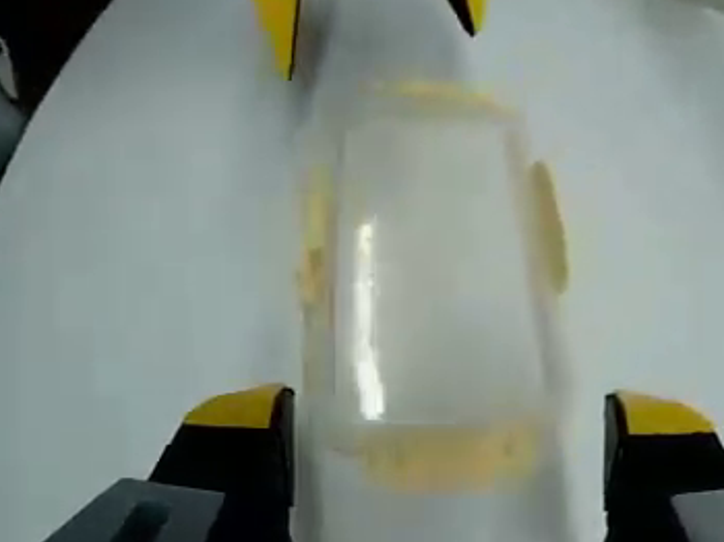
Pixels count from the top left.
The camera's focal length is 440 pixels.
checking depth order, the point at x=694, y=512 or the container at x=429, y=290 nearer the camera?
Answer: point at x=694, y=512
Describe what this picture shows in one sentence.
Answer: A blurry, clear container-like object with yellowish parts around its sides sits on a white surface with a curved edge, with black and yellow gripper parts at the edges of the view.
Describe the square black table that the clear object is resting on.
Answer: The surface under the clear object is white, not black, and its visible edge is curved rather than square.
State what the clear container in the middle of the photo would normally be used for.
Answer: Holding or storing things
